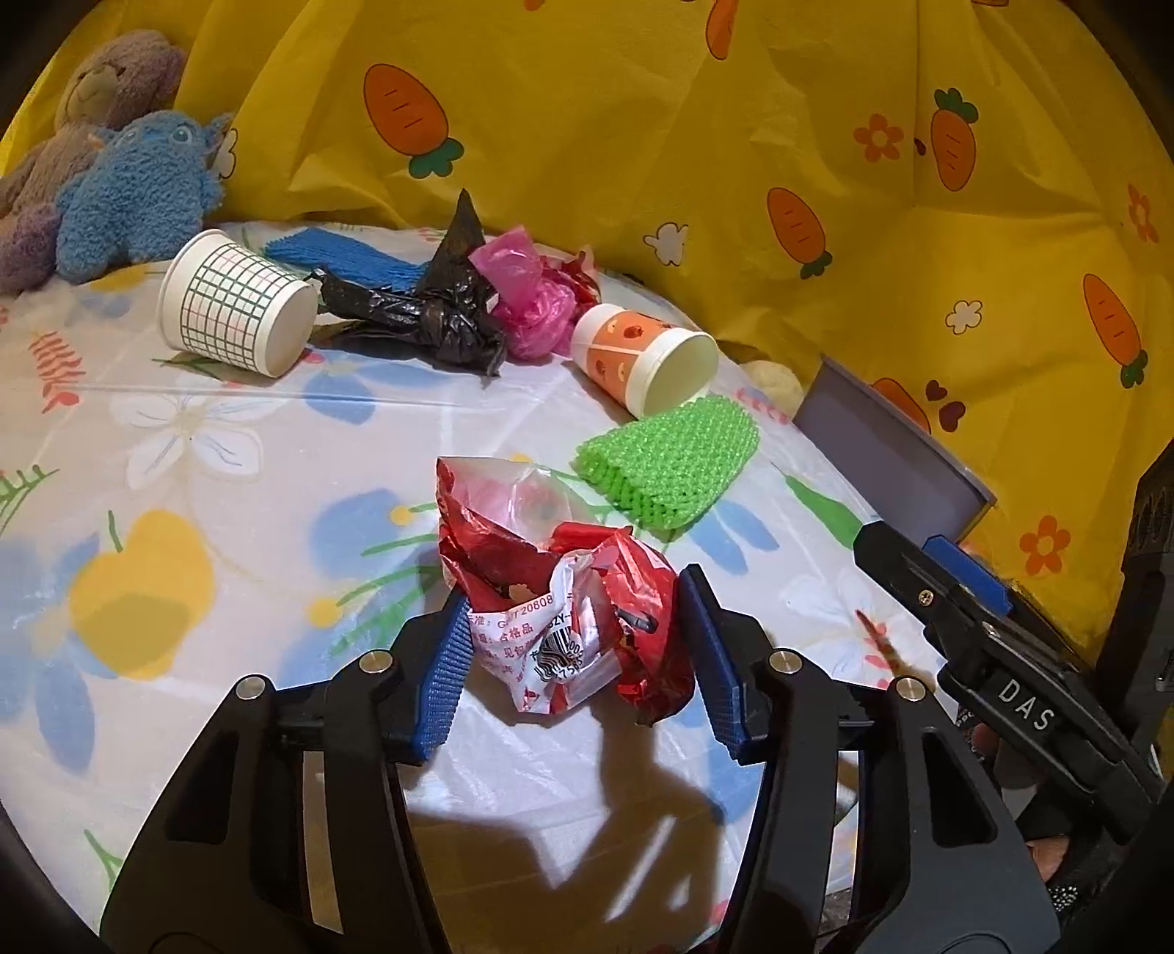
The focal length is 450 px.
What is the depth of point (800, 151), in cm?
46.7
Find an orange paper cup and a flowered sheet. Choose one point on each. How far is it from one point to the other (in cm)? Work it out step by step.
Orange paper cup: pixel (654, 365), depth ≈ 24.4 cm
Flowered sheet: pixel (202, 525), depth ≈ 11.4 cm
Difference in the image plane ≈ 19.1 cm
Depth difference = 24.4 − 11.4 = 13.0 cm
Total distance = √(difference in the image plane² + depth difference²) = √(19.1² + 13.0²) = 23.1 cm
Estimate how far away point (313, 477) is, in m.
0.154
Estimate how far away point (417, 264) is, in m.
0.369
